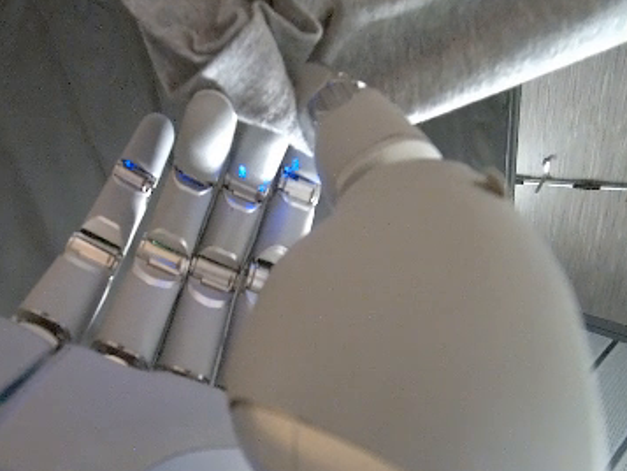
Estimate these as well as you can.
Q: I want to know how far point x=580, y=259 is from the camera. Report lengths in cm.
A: 206.3 cm
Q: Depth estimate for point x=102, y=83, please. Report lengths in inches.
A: 16.4 in
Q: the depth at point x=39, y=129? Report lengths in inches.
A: 14.7 in
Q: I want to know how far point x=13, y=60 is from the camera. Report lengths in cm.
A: 35.0 cm
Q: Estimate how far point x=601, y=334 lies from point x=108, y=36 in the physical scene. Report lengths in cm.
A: 224.2 cm
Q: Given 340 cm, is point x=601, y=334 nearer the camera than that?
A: yes
